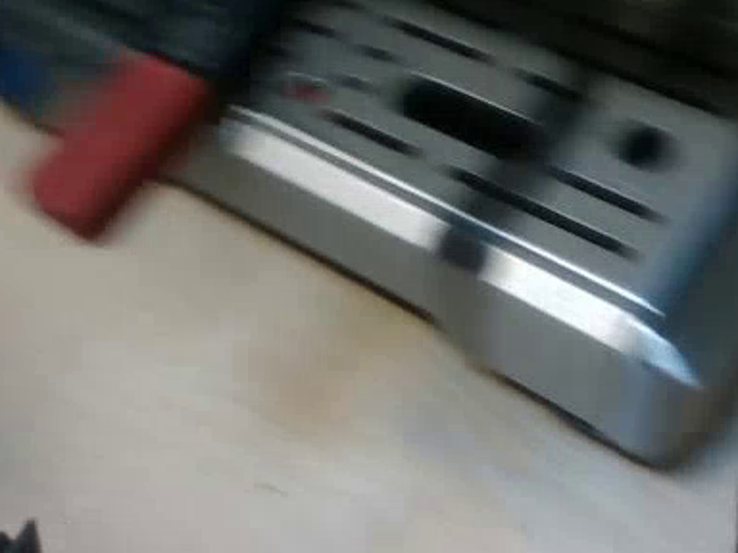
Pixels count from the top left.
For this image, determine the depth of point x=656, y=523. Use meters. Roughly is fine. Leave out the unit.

0.36

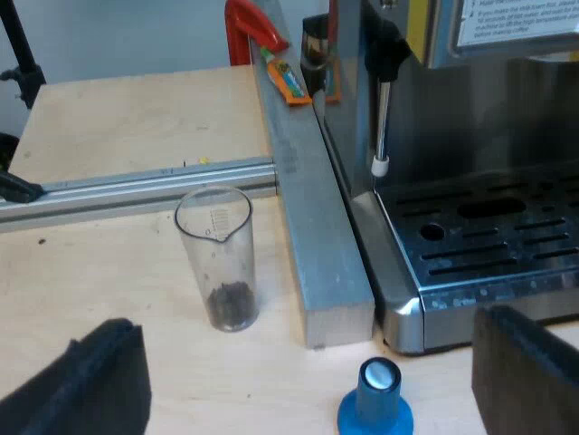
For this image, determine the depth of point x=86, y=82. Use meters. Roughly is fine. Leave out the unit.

0.72

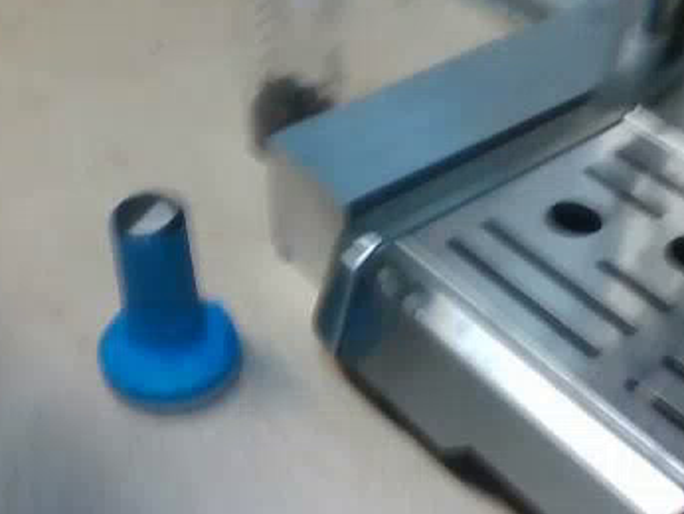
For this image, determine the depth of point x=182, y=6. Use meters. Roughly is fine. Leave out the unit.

0.63

